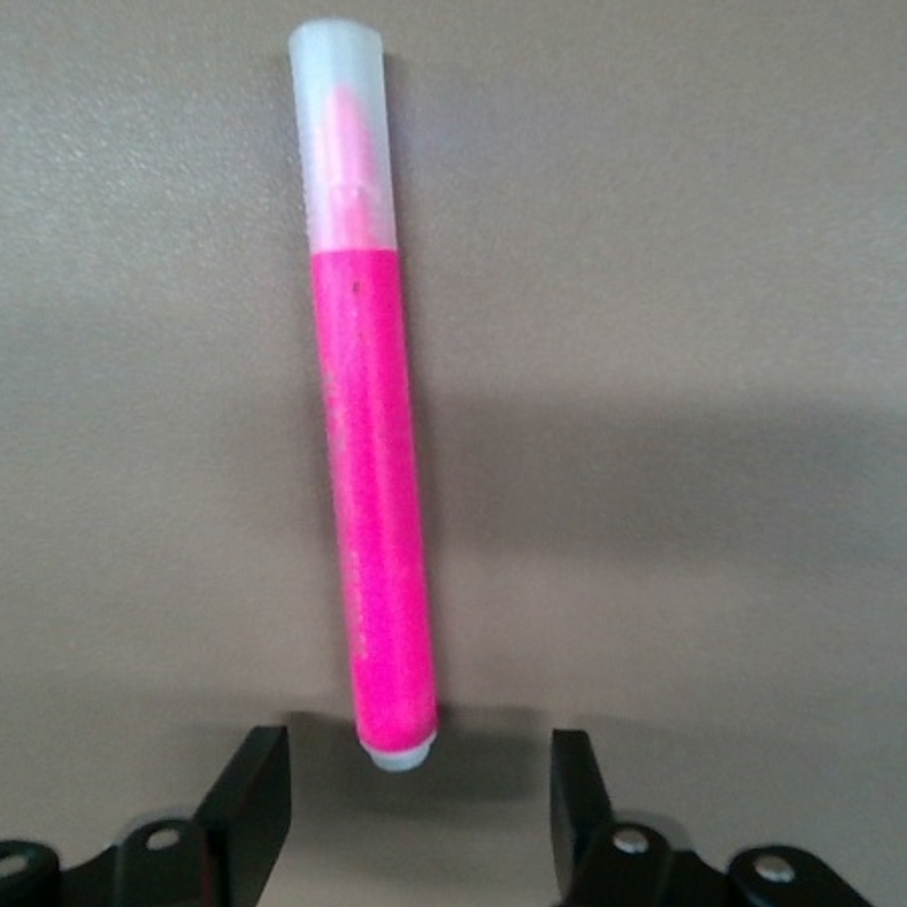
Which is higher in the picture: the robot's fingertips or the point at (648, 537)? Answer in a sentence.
In the picture, the point at (648, 537) appears higher than the robot's fingertips.
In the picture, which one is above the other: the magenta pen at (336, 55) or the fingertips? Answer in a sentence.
In the picture, the magenta pen at (336, 55) is above the fingertips.
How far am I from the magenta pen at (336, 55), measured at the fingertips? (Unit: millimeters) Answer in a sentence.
From the end effector fingertips to the magenta pen at (336, 55) it is 136 mm.
